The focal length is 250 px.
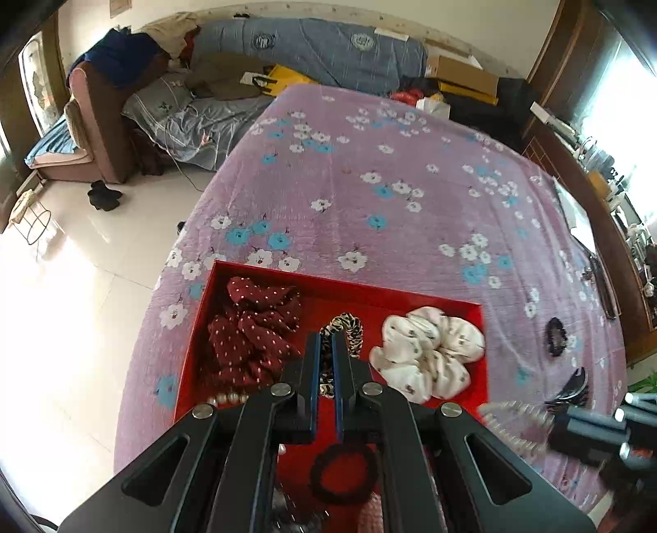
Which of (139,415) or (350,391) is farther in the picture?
(139,415)

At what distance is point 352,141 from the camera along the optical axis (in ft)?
1.14

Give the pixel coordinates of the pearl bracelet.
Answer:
(228, 397)

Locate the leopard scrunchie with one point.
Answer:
(349, 327)

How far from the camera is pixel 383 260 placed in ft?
0.82

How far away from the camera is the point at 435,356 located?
0.18m

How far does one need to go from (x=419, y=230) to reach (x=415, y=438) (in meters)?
0.26

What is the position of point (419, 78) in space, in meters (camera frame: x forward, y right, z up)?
(0.967, 0.487, 1.026)

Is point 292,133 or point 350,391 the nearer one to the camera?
point 350,391

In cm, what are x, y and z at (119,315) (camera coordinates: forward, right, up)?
(85.4, -94.8, -19.2)

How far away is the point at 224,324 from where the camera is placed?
0.524ft

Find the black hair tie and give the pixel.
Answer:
(343,476)

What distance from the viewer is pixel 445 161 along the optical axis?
37.3 cm

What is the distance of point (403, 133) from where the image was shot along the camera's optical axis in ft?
1.30

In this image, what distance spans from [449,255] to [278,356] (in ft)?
0.72

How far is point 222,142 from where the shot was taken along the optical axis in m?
0.98

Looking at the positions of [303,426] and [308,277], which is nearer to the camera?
[303,426]

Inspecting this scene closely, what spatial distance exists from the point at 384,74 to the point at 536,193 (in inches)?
44.49

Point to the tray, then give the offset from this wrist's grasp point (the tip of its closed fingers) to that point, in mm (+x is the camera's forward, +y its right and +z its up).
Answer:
[263,272], offset (55, -48, 36)

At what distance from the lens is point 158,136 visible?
954mm
